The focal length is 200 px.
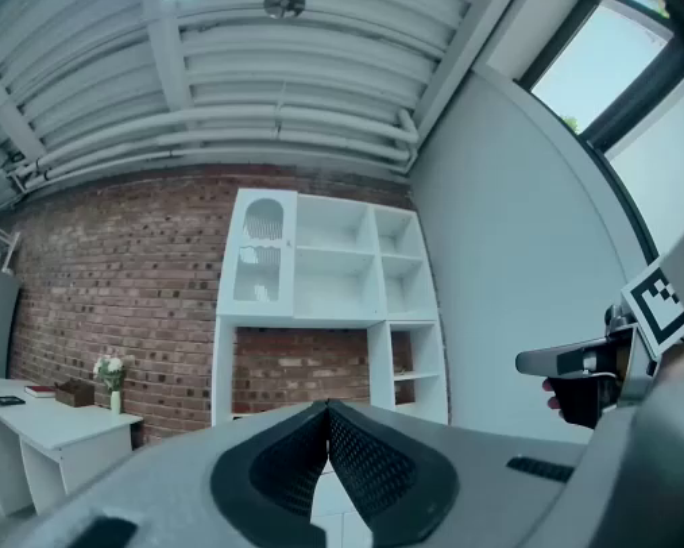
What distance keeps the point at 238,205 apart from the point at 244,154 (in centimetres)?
81.9

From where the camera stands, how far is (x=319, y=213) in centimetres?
111.7

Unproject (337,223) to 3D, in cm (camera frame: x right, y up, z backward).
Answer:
(-2.1, 29.9, -120.2)

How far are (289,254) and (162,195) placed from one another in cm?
120.6

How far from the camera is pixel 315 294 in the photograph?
1058 millimetres

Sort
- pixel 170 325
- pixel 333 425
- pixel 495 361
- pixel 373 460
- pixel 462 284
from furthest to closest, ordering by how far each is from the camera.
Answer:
1. pixel 462 284
2. pixel 495 361
3. pixel 170 325
4. pixel 333 425
5. pixel 373 460

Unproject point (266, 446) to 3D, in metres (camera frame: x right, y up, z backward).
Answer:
(-0.026, -0.062, -0.055)

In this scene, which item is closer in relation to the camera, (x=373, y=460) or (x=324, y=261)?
(x=373, y=460)

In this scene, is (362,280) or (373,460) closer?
(373,460)

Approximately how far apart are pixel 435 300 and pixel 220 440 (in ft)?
3.500

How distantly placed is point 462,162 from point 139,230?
2186 mm

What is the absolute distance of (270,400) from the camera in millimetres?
840

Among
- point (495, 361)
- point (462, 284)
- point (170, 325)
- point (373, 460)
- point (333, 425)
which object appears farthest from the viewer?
point (462, 284)

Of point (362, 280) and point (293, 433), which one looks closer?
point (293, 433)

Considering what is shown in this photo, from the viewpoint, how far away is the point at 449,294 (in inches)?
51.39

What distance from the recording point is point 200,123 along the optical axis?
115.5cm

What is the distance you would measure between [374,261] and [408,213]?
0.419m

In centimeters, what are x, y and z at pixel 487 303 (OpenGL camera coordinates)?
(82.5, -14.4, -103.7)

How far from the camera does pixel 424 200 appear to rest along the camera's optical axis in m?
1.608

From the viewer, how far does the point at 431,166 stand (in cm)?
152.4

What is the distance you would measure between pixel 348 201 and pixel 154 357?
1324mm

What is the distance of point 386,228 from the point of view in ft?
4.204

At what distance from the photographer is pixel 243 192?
35.90 inches
